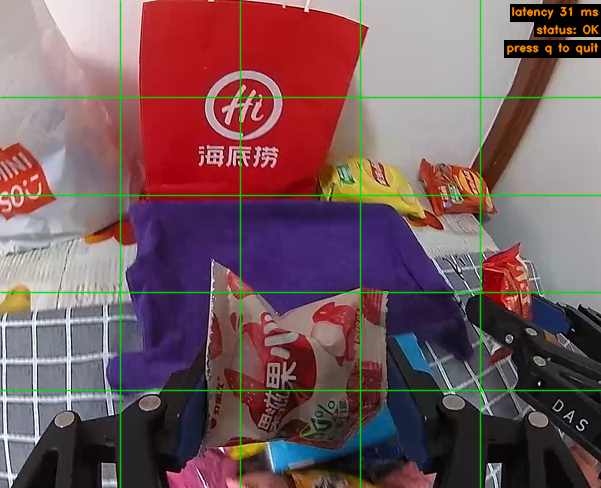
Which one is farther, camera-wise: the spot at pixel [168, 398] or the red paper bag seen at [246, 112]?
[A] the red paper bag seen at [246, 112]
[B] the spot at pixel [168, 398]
[A] the red paper bag seen at [246, 112]
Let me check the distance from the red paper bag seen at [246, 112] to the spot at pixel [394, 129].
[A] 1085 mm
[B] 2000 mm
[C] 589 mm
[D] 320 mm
[D] 320 mm
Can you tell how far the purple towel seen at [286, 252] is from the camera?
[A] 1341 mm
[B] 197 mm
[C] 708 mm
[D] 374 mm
[D] 374 mm
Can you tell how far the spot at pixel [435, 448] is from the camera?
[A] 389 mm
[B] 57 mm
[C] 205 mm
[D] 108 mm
[B] 57 mm
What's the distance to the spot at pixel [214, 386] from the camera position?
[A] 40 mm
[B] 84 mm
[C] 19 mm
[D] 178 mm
[B] 84 mm
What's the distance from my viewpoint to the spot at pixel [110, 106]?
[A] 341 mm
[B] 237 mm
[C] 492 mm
[A] 341 mm
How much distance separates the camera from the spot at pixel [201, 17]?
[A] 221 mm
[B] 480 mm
[A] 221 mm
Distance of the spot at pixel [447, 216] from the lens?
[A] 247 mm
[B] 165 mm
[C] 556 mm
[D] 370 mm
[C] 556 mm
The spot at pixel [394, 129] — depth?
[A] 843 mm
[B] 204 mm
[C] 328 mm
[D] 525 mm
[D] 525 mm
